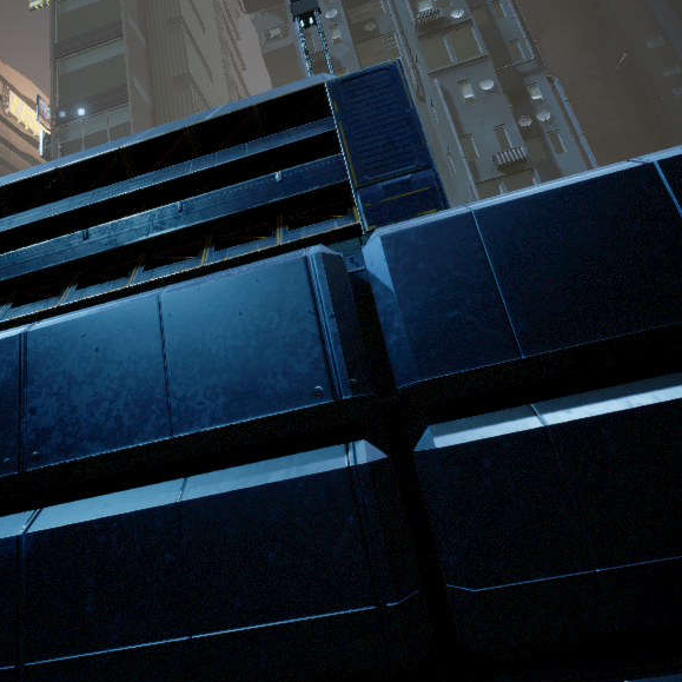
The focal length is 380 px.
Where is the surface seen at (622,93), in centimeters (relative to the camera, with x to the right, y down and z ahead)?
(2255, -1982, 3065)

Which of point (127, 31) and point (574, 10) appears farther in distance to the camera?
point (574, 10)

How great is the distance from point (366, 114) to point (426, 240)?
1234 millimetres

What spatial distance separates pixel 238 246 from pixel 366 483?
1625 millimetres

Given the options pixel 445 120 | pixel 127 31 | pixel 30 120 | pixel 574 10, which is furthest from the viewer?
pixel 30 120

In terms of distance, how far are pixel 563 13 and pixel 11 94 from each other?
61908 millimetres

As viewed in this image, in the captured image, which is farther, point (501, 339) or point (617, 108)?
point (617, 108)

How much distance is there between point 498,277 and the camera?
159 centimetres

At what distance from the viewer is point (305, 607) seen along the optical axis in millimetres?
1411

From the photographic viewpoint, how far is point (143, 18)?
29.8 m

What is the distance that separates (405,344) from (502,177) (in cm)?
1837

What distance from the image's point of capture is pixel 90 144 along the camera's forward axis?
2481cm

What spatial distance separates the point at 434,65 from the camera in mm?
18972

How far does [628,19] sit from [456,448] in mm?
43423

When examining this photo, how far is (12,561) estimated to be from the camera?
1.61 m

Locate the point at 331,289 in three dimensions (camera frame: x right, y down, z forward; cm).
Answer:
(-4, -23, 170)

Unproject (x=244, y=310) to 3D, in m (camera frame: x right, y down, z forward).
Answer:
(-0.44, -0.14, 1.72)

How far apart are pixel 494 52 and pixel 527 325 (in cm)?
2527

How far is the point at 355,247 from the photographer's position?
2.18 meters

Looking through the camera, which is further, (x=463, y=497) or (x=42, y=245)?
(x=42, y=245)

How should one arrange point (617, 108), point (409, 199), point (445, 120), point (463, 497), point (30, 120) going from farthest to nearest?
point (30, 120), point (617, 108), point (445, 120), point (409, 199), point (463, 497)

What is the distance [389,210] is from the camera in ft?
7.25

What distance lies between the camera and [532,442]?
1430mm
